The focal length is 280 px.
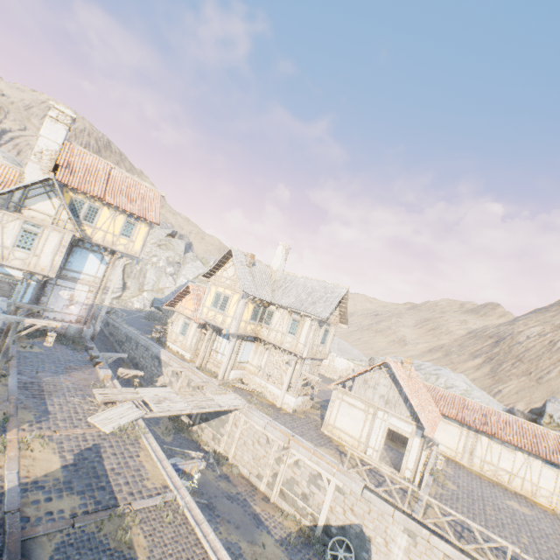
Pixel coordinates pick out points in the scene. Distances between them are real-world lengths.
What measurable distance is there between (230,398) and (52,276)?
13.9 m

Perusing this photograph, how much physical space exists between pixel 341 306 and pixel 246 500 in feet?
46.7

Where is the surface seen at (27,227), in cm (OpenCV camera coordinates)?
(-1530, -316, 1697)

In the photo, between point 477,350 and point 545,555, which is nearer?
point 545,555

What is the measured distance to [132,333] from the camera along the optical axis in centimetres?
2658

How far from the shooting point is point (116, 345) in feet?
90.1

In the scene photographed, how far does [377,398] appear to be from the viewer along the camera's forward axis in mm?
17125

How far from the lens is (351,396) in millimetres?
18016

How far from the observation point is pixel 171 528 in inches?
309

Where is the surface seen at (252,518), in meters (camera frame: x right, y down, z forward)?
(-1.34, 11.58, 13.60)

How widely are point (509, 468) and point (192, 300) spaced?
1068 inches

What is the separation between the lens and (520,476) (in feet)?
63.8

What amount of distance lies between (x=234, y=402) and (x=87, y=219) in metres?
15.9

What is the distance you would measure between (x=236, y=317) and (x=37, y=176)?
1615 cm

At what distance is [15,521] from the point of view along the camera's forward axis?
6.58m

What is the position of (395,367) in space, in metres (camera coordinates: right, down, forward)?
(6.97, 5.24, 16.84)

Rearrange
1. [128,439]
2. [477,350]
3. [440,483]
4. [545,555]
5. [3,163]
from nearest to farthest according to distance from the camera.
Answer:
1. [128,439]
2. [545,555]
3. [440,483]
4. [3,163]
5. [477,350]

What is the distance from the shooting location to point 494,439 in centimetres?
2066

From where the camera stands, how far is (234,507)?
45.8 feet

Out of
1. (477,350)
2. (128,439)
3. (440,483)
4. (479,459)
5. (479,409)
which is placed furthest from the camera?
(477,350)

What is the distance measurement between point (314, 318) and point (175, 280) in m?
41.0

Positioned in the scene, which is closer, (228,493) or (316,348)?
(228,493)

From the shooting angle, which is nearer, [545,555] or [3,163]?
[545,555]
